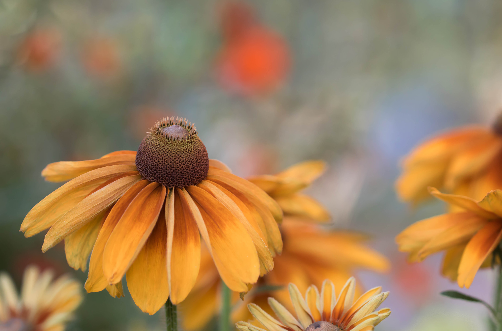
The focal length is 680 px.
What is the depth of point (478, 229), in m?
0.230
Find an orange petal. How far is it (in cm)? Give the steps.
Location: (181, 247)
Edges: (179, 188), (183, 299)
Apparent span = √((183 − 179)² + (299 − 188)²) = 111 px
Real span ≈ 3.2 cm
Depth = focal length × real span ÷ apparent span = 680 × 3.2 ÷ 111 = 19.6 cm
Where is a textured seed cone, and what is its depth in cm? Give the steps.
Location: (172, 154)
Edges: (141, 141), (208, 169)
Apparent span = √((208 − 141)² + (169 − 141)²) = 73 px
Real span ≈ 2.3 cm
Depth = focal length × real span ÷ apparent span = 680 × 2.3 ÷ 73 = 21.4 cm
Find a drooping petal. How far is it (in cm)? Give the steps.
Location: (68, 198)
Edges: (21, 229), (134, 166)
Apparent span = √((134 − 21)² + (229 − 166)²) = 129 px
Real span ≈ 4.0 cm
Depth = focal length × real span ÷ apparent span = 680 × 4.0 ÷ 129 = 21.1 cm
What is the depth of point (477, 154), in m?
0.287
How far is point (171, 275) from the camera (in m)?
0.192
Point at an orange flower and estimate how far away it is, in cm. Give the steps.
Location: (157, 218)
Edges: (31, 210), (278, 228)
Apparent span = √((278 − 31)² + (228 − 210)²) = 248 px
Real span ≈ 7.5 cm
Depth = focal length × real span ÷ apparent span = 680 × 7.5 ÷ 248 = 20.6 cm
